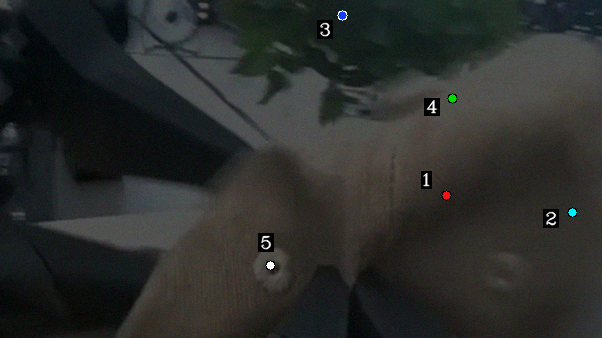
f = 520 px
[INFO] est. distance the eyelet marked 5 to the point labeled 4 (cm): 5.2
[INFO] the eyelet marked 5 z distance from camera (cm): 10.8
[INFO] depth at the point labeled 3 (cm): 31.6
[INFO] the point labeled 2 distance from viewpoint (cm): 10.7
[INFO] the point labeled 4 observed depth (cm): 11.1
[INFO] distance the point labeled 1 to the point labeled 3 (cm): 23.2
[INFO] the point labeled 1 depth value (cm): 10.5
